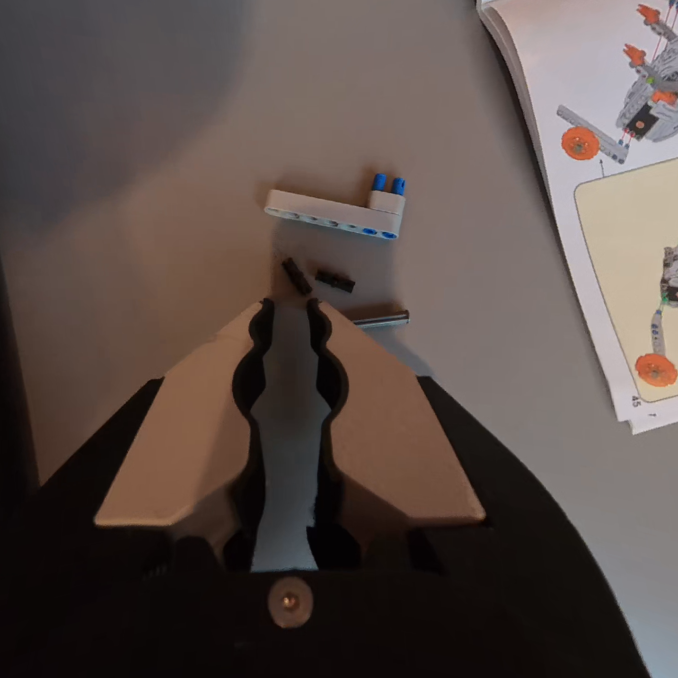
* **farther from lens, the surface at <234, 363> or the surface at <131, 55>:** The surface at <131, 55>.
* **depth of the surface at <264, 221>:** 156 mm.
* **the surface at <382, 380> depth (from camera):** 96 mm.
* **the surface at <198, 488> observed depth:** 67 mm.
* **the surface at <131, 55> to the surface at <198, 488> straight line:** 188 mm.
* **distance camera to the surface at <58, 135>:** 150 mm.
